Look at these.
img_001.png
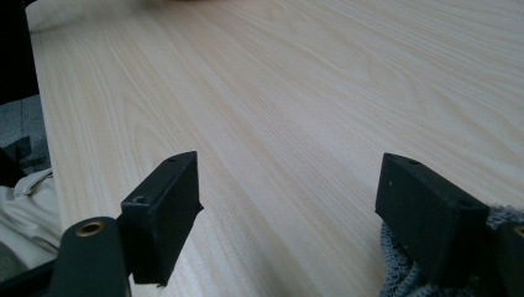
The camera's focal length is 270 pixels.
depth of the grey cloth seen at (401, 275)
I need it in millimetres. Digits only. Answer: 90
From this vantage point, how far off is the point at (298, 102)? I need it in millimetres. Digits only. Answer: 202
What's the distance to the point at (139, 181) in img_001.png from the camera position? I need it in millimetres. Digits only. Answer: 178
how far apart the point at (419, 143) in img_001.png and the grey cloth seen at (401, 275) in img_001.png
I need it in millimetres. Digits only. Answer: 100
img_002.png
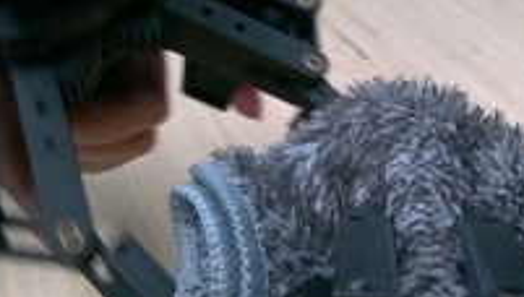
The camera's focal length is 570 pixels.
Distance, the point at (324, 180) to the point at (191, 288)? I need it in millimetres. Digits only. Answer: 28
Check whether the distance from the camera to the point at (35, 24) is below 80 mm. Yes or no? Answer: No.
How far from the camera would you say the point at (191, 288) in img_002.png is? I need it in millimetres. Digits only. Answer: 95
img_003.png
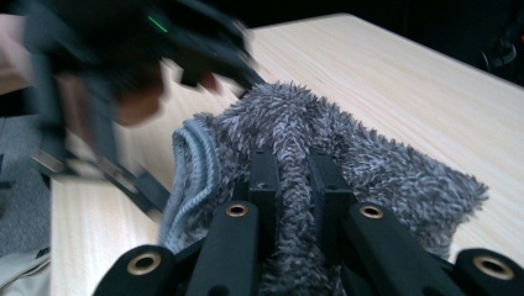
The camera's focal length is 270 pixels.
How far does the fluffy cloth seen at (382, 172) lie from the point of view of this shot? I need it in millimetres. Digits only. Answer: 94
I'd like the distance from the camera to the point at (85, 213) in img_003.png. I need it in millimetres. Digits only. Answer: 226
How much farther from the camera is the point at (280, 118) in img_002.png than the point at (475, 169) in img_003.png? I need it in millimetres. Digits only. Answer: 95
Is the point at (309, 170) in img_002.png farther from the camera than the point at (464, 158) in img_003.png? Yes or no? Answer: No.
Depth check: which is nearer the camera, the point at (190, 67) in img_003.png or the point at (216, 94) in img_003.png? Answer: point at (190, 67) in img_003.png
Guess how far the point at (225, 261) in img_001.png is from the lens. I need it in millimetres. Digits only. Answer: 138
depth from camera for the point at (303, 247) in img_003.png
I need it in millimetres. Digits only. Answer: 77
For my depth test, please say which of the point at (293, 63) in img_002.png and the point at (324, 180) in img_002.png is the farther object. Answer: point at (293, 63) in img_002.png
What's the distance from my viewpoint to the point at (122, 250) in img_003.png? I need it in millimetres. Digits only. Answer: 204
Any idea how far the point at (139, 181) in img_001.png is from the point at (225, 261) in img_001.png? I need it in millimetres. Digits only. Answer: 82
